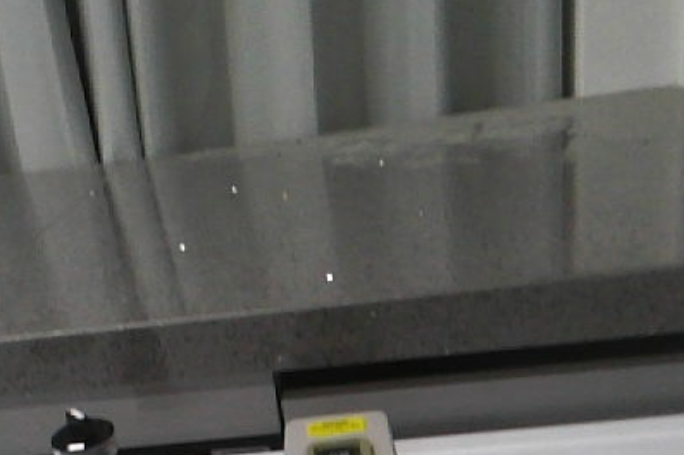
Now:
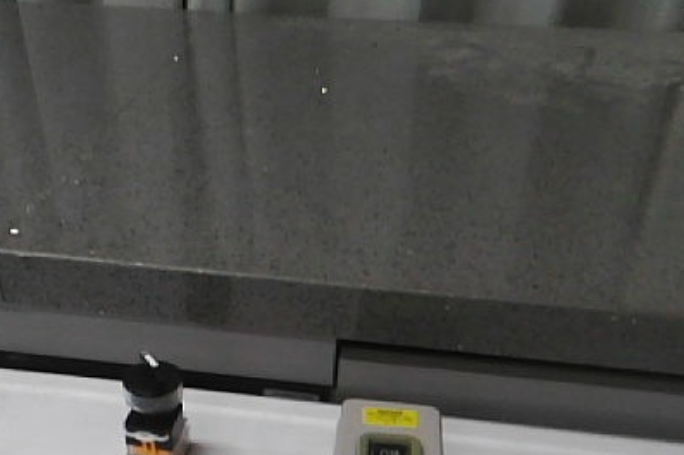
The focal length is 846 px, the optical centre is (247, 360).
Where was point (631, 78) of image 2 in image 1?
[520, 134]
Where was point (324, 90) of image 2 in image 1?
[236, 189]
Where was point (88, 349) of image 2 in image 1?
[22, 443]
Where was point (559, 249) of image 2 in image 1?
[474, 252]
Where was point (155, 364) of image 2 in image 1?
[82, 417]
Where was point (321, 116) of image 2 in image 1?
[233, 206]
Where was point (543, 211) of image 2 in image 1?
[455, 230]
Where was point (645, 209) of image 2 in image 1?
[552, 212]
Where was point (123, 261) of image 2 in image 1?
[41, 335]
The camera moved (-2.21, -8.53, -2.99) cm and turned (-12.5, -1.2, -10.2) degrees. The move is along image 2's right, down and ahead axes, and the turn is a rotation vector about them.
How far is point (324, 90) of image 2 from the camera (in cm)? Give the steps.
Match in image 1: (236, 189)
Lens distortion: small
With the camera's turn undone = (236, 189) rotated by (12.5, 1.2, 10.2) degrees = (303, -12)
Disparity in y = -12 - 90 = -102 px
Pixels from centre = -12 - 360 = -372 px
Depth = (focal length × move down - pixels from centre × move ahead) / disparity = (846 × (-8.53) - (-372) × (-2.99)) / (-102) = (-7216.38 - 1112.28) / (-102) = -8328.66 / (-102) = 81.7 cm
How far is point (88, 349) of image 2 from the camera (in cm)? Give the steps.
Match in image 1: (22, 443)
Lens distortion: small
With the camera's turn undone = (22, 443) rotated by (12.5, 1.2, 10.2) degrees = (45, 219)
Disparity in y = 219 - 349 = -130 px
Pixels from centre = 219 - 360 = -141 px
Depth = (focal length × move down - pixels from centre × move ahead) / disparity = (846 × (-8.53) - (-141) × (-2.99)) / (-130) = (-7216.38 - 421.59) / (-130) = -7637.97 / (-130) = 58.8 cm
